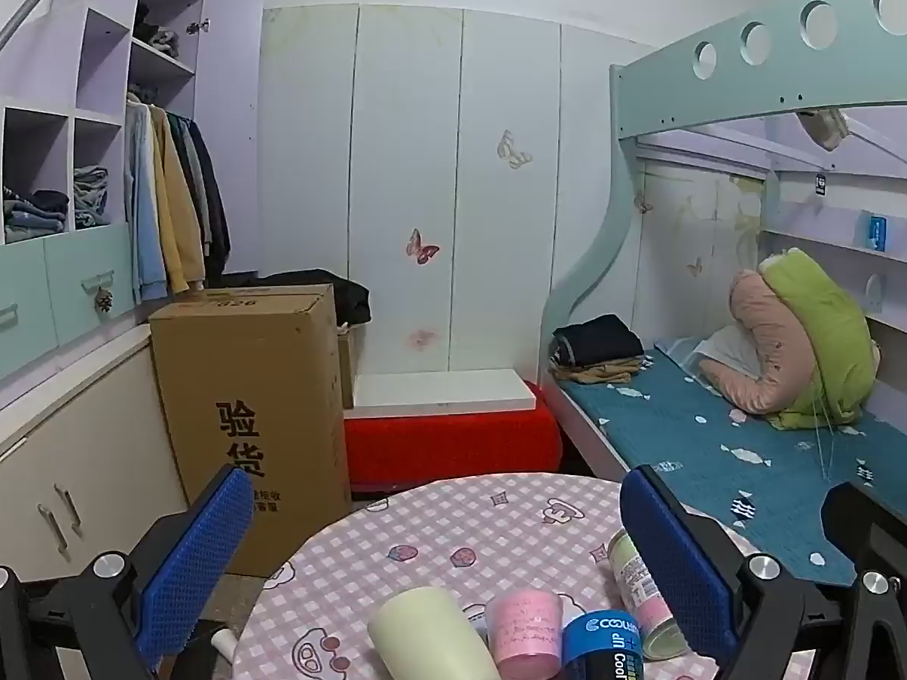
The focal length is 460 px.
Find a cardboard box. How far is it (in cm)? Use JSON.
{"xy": [350, 338], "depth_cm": 152.5}
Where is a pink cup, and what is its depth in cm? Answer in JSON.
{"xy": [526, 617], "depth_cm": 31.6}
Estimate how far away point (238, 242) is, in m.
1.55
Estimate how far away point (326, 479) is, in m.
1.15
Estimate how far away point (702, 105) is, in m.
1.05
